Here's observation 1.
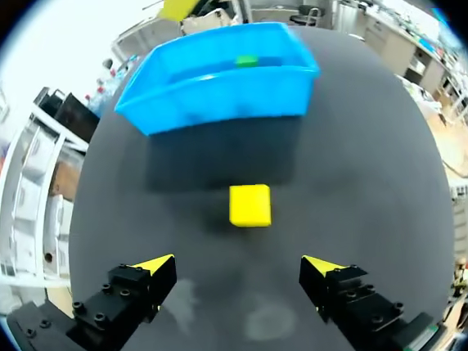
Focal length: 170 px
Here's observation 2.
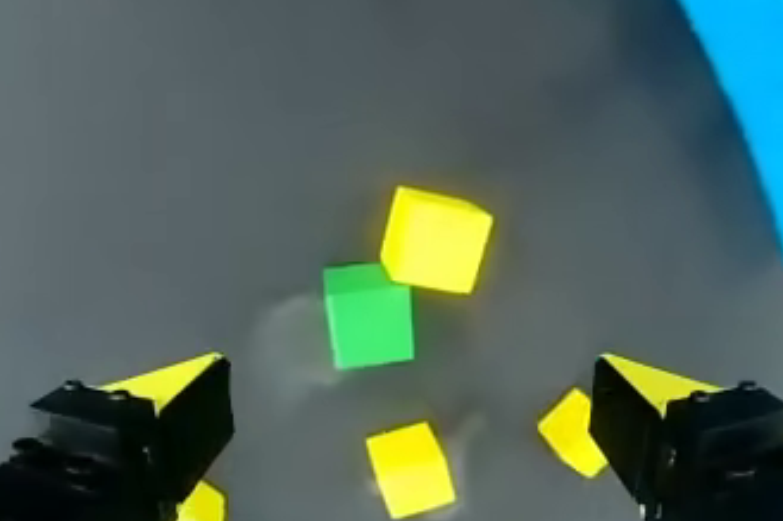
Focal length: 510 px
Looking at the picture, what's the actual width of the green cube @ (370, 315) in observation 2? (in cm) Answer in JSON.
{"estimate_cm": 3.0}
